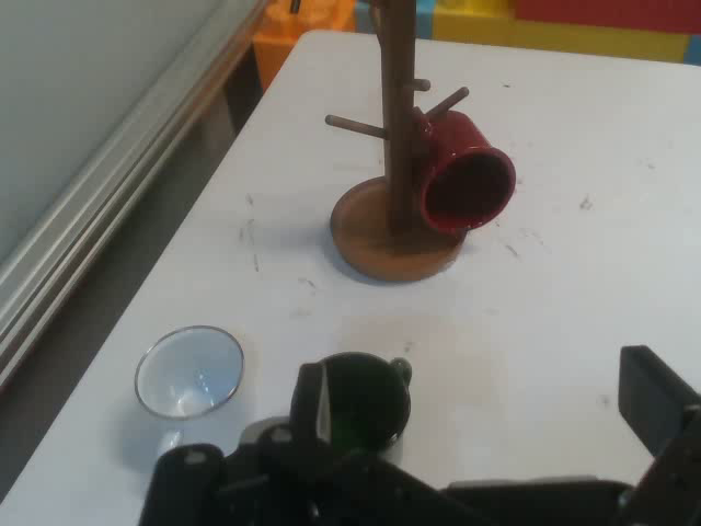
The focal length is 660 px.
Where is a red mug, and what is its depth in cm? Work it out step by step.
Position in the image: (463, 175)
Edge pixels: (463, 233), (465, 116)
Span in the image = √((465 - 463)² + (233 - 116)²) = 117 px
True span ≈ 11.5 cm
Depth = focal length · true span / span in the image = 660 · 11.5 / 117 = 64.9 cm
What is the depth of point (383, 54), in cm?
57.7
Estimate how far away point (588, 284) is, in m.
0.67
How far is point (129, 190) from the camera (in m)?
0.86
